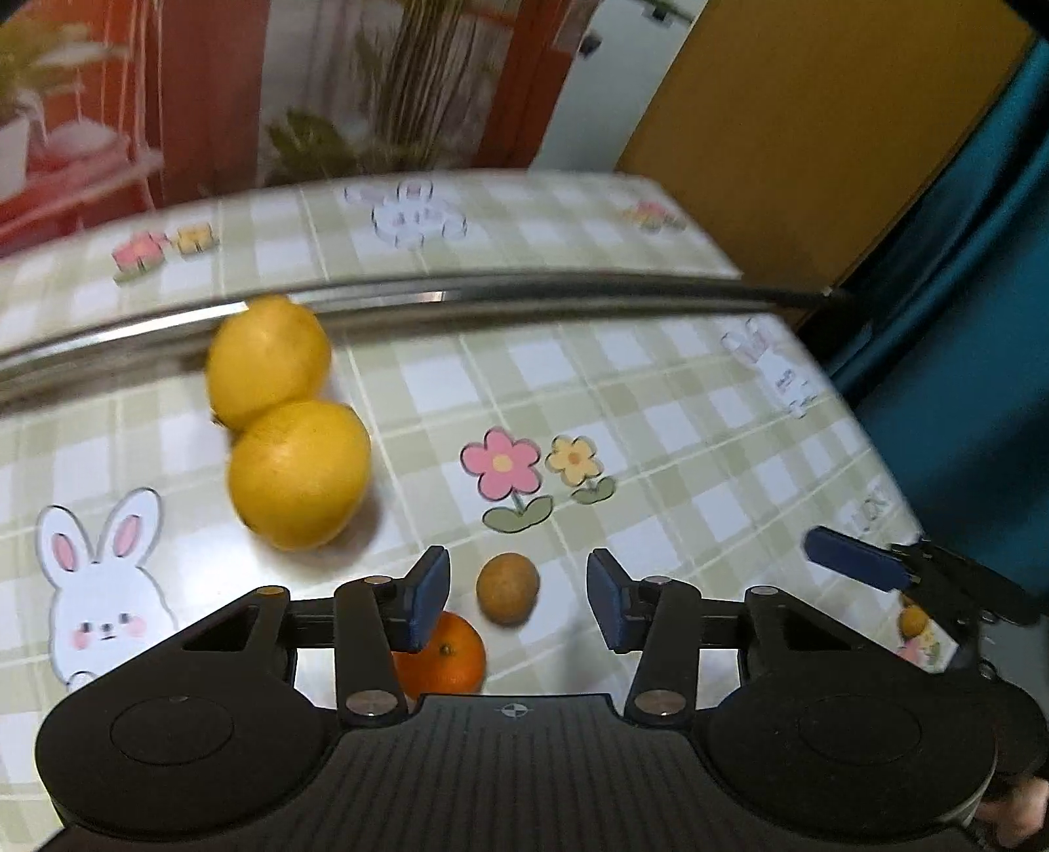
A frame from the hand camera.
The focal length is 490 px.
Question: Not the length, the width: how wide is the small brown fruit at [508, 580]? Roughly is fine. Write numbers in words.
Answer: two centimetres

Question: In the actual world, the yellow fruit at [300, 465] is how far from the small brown fruit at [508, 580]? Roughly is fine. Write numbers in words.
Answer: eight centimetres

